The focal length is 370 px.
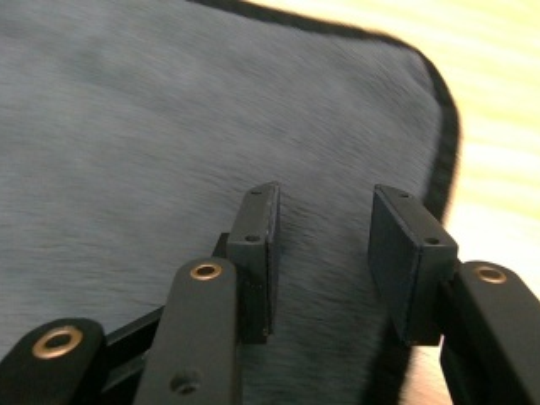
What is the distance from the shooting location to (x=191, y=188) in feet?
0.457

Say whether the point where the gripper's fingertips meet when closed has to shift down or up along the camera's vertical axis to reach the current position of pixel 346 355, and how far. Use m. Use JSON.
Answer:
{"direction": "down", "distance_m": 0.038}

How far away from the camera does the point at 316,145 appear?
0.137 m

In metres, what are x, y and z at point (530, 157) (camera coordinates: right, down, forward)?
(0.099, -0.017, 0.132)

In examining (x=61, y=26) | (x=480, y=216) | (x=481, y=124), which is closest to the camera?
(x=480, y=216)

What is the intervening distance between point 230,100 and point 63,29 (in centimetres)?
8.7

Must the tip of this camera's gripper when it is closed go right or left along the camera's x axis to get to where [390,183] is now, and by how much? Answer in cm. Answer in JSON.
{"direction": "right", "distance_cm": 2.7}

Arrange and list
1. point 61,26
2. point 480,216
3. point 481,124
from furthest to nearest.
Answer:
point 61,26 → point 481,124 → point 480,216

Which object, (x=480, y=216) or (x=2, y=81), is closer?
(x=480, y=216)

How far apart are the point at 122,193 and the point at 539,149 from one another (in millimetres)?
160

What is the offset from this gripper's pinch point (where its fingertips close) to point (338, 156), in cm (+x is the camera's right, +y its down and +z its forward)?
(0.8, -2.4, 2.3)

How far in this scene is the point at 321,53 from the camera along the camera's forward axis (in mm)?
160

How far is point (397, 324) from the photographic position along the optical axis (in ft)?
0.270

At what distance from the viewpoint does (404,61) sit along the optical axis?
0.158m

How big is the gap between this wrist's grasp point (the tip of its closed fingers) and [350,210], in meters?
0.022

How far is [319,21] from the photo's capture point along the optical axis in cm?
17.1

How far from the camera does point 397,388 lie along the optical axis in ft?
0.310

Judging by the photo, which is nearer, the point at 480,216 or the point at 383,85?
the point at 480,216

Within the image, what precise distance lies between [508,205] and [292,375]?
93 millimetres

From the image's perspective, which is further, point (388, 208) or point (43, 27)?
point (43, 27)

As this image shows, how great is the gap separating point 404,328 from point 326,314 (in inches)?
1.69

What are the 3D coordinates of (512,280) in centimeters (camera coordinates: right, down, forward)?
(4.5, 1.5, 6.5)

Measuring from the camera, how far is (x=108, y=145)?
0.147m

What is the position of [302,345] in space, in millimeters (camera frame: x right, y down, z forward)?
(11, 46, 117)

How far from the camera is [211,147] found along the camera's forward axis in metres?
0.142

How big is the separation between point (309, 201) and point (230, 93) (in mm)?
55

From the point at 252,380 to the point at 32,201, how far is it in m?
0.103
